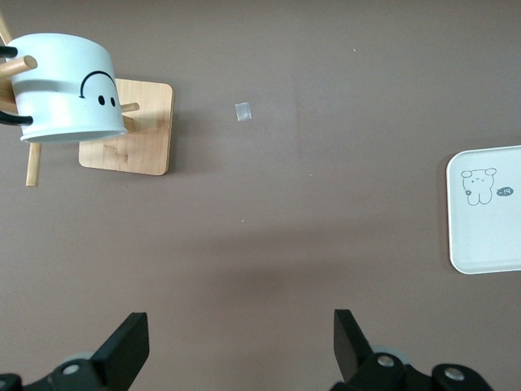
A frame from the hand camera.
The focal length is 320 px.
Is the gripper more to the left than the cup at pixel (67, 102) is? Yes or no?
No.
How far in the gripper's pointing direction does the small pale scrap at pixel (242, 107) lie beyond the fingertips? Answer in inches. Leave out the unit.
16.0
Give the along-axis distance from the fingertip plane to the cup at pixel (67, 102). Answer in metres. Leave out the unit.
0.127
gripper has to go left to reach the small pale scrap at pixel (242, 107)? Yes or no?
Yes.
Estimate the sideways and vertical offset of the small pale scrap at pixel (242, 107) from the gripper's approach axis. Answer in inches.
1.0 left, 7.4 up
